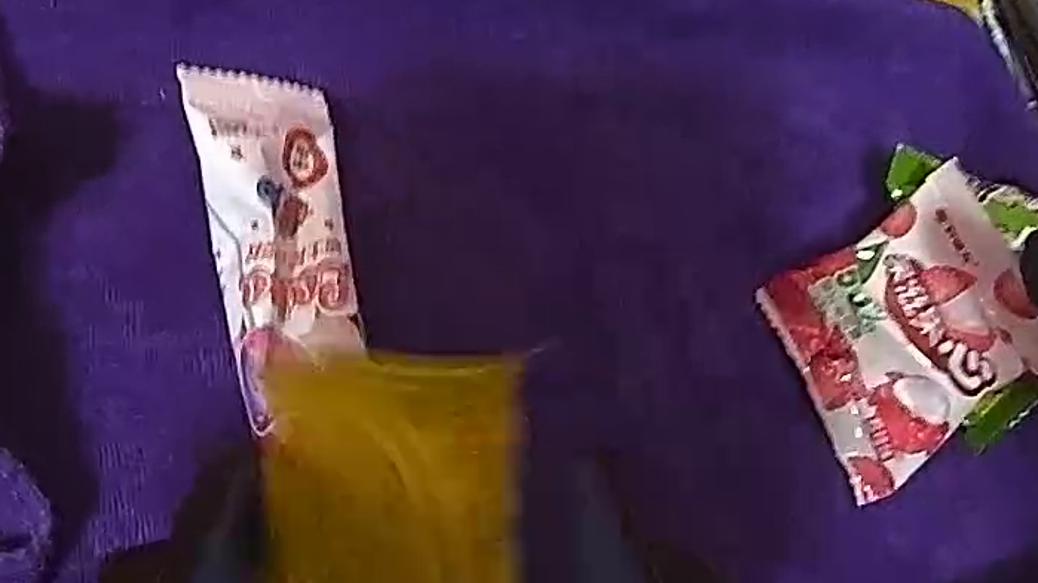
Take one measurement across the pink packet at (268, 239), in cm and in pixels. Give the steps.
Physical size ~ 2.7 cm
Opposite edges: (213, 251), (343, 225)
Apparent size = sqrt((343 - 213)**2 + (251 - 225)**2) = 133 px
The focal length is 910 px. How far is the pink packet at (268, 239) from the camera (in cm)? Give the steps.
Distance = focal length * physical size / apparent size = 910 * 2.7 / 133 = 18.5 cm
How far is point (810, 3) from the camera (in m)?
0.26
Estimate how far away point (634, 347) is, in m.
0.21
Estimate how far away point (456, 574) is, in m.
0.12
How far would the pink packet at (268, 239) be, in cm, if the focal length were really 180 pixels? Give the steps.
Distance = focal length * physical size / apparent size = 180 * 2.7 / 133 = 3.7 cm
